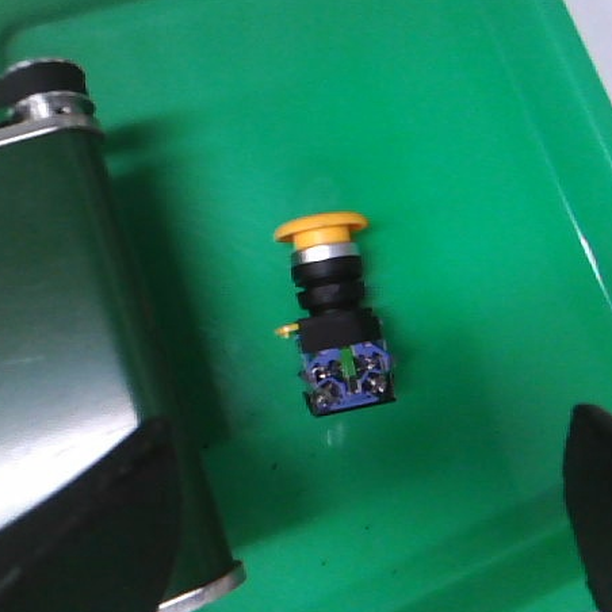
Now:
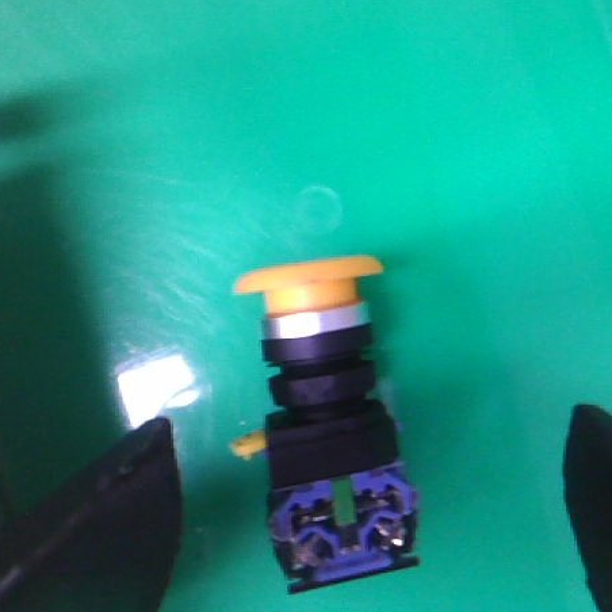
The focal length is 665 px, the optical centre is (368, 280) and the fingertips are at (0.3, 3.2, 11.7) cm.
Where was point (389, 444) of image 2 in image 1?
[374, 330]
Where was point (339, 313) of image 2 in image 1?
[340, 247]
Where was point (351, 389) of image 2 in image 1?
[349, 293]
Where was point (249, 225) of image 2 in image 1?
[281, 203]
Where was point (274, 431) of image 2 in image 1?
[302, 320]
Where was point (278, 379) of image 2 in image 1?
[302, 293]
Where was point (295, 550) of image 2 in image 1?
[318, 391]
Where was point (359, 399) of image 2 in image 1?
[356, 303]
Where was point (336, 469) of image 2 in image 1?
[341, 341]
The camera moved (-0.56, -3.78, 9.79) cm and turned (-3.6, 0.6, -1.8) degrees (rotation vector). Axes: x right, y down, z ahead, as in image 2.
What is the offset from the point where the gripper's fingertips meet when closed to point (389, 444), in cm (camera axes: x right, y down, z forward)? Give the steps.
In image 1: (374, 330)
Lens distortion: small
With the camera's turn undone = (374, 330) rotated by (3.6, -0.6, 1.8) degrees = (366, 288)
Disparity in y = 288 - 444 = -156 px
Pixels from centre = 288 - 280 = 8 px
Depth = (focal length · move down - pixels from centre · move ahead) / disparity = (665 · (-3.78) - 8 · 9.79) / (-156) = (-2513.7 - 78.32) / (-156) = -2592.02 / (-156) = 16.6 cm
Right of the camera = (x - centre x) · depth / focal length = (389 - 368) · 16.6 / 665 = 0.5 cm
Down from the camera = (y - centre y) · depth / focal length = (444 - 280) · 16.6 / 665 = 4.1 cm
Offset = (right, down, depth) - fingertips = (0.5, 4.1, 16.6) - (0.3, 3.2, 11.7) = (0.2, 0.9, 4.9) cm
Between the fingers? no
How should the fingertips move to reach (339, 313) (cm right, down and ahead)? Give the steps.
In image 1: (340, 247)
Lens distortion: small
With the camera's turn undone = (340, 247) rotated by (3.6, -0.6, 1.8) degrees = (335, 204)
Disparity in y = 204 - 313 = -109 px
Pixels from centre = 204 - 280 = -76 px
Depth = (focal length · move down - pixels from centre · move ahead) / disparity = (665 · (-3.78) - (-76) · 9.79) / (-109) = (-2513.7 - (-744.04)) / (-109) = -1769.66 / (-109) = 16.2 cm
Right of the camera = (x - centre x) · depth / focal length = (339 - 368) · 16.2 / 665 = -0.7 cm
Down from the camera = (y - centre y) · depth / focal length = (313 - 280) · 16.2 / 665 = 0.8 cm
Offset = (right, down, depth) - fingertips = (-0.7, 0.8, 16.2) - (0.3, 3.2, 11.7) = (-1.0, -2.4, 4.5) cm
Between the fingers? no
